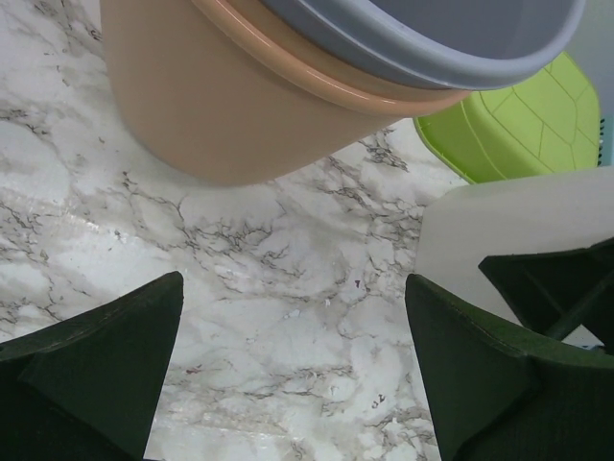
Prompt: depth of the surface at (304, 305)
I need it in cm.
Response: 40.1cm.

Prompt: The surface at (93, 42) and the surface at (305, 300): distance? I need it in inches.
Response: 12.3in.

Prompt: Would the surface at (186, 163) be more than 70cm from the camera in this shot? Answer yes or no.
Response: No.

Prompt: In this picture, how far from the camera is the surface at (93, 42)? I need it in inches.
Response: 13.0in.

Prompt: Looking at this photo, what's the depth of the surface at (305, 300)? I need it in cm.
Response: 40.2cm.

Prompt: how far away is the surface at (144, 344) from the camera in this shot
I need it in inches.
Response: 4.5in.

